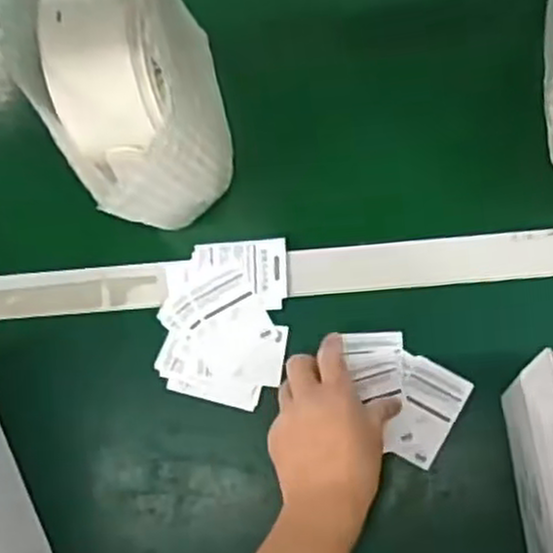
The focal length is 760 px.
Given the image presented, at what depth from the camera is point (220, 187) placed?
71.9cm

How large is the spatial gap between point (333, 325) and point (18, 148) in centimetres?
38.9

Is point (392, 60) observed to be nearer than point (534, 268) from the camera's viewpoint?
No

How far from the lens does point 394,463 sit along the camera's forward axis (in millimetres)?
637

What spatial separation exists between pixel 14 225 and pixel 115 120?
0.304 metres

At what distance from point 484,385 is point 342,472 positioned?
0.180m

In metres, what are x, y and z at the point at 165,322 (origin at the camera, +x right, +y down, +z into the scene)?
(-0.098, 0.044, 0.698)

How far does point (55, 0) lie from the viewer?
58.7 centimetres

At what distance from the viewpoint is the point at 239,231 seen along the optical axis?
0.841 meters

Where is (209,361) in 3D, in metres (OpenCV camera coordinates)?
(-0.058, 0.078, 0.683)

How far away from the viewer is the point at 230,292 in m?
0.694

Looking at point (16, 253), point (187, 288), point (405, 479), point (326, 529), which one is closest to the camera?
point (326, 529)

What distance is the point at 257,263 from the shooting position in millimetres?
696

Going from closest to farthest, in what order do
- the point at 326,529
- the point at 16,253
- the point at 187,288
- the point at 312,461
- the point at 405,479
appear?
the point at 326,529 → the point at 312,461 → the point at 405,479 → the point at 187,288 → the point at 16,253

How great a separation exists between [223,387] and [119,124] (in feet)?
0.769

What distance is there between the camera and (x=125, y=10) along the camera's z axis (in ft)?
1.875

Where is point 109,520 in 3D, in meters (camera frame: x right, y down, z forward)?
(-0.151, 0.223, 0.680)

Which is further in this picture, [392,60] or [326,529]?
[392,60]

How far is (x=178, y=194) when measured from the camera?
63.7cm

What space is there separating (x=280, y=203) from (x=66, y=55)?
34.9 centimetres

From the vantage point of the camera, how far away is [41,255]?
2.788ft

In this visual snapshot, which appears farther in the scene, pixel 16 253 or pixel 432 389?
pixel 16 253

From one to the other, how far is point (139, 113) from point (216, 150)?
107 mm
